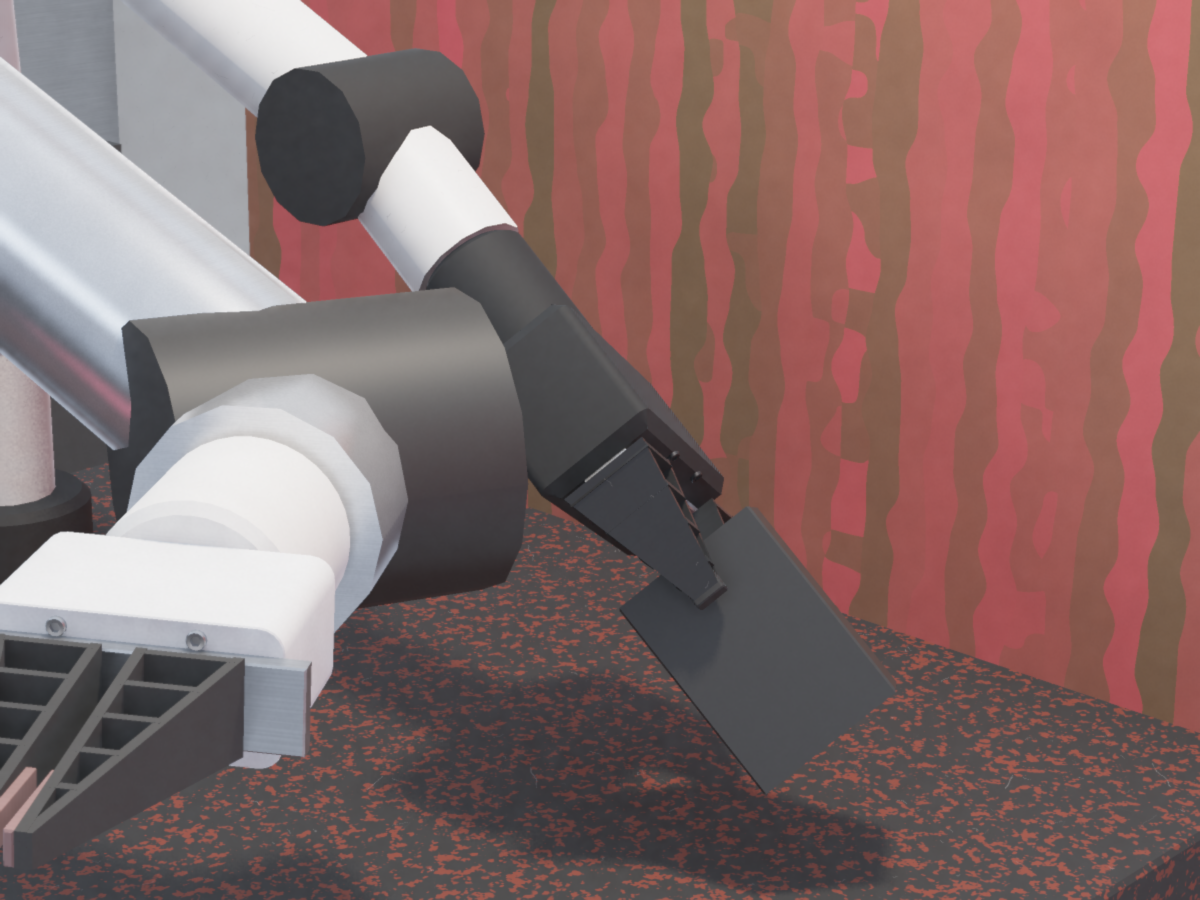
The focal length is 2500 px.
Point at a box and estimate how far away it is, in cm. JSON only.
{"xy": [762, 652], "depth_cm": 86.4}
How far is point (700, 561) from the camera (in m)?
0.853
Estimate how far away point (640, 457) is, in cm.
84.3
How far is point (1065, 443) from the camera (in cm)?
102.6
